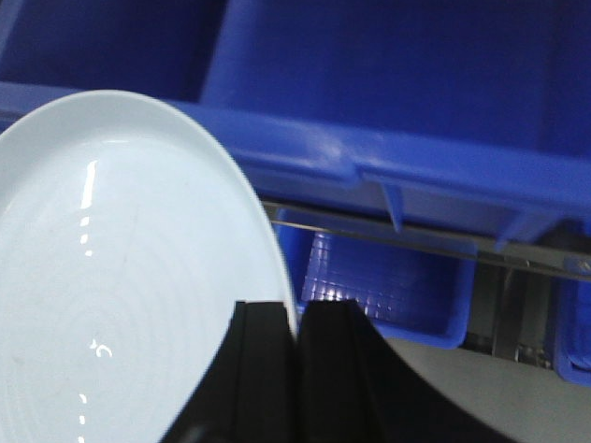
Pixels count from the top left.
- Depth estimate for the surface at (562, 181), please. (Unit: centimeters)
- Close to 17.5 cm.
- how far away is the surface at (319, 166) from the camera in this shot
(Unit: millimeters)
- It's roughly 203 mm from the lens.
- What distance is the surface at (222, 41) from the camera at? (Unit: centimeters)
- 48.6 cm from the camera.
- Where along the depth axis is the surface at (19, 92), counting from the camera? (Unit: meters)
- I'd say 0.274 m.
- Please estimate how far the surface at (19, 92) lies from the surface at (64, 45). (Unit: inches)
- The distance is about 2.9 in.
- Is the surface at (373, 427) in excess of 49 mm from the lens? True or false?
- true
